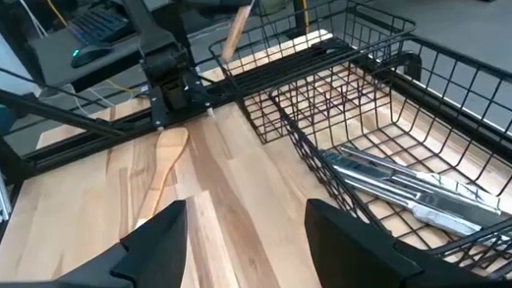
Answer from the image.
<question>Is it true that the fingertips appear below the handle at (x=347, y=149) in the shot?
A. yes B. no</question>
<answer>A</answer>
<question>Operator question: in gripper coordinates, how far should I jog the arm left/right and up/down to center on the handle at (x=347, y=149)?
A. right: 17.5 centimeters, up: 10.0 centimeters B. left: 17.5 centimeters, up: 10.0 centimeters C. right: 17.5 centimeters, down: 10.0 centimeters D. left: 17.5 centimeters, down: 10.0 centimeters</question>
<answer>C</answer>
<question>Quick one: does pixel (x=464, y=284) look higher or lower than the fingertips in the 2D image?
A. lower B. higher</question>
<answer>A</answer>
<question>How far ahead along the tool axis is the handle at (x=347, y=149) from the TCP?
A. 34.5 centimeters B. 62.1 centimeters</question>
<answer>A</answer>
